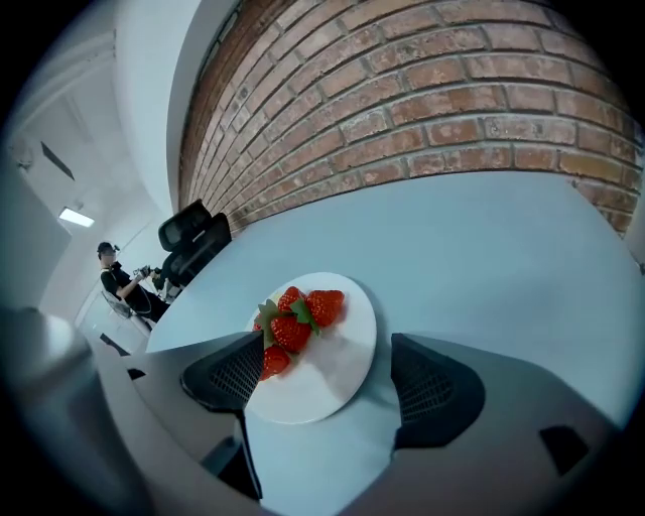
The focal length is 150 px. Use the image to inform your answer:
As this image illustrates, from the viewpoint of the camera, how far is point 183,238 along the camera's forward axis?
630mm

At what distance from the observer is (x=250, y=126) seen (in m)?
0.392

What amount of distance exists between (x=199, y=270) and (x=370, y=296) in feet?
3.165

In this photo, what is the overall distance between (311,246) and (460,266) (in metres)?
0.231

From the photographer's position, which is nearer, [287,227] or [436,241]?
[436,241]

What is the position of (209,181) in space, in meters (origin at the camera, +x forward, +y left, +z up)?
(0.780, 0.730, 0.490)

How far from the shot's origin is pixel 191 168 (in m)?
0.768

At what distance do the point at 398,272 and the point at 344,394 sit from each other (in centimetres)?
12.6

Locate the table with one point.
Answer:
[485, 263]

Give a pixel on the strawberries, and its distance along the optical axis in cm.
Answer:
(297, 324), 10.5 cm

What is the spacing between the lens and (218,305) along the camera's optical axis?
291 mm

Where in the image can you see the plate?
(332, 368)

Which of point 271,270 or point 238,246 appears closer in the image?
point 271,270

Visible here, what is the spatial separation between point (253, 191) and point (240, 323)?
0.624 meters

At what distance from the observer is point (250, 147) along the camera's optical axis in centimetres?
46.0

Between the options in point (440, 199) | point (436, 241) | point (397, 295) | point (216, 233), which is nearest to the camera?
point (397, 295)

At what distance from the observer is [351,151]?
33.1cm

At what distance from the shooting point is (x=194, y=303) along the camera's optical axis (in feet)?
1.255

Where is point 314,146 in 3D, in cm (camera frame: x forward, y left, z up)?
(36.4, 2.2, 30.9)

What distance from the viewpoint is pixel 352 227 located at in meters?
0.269
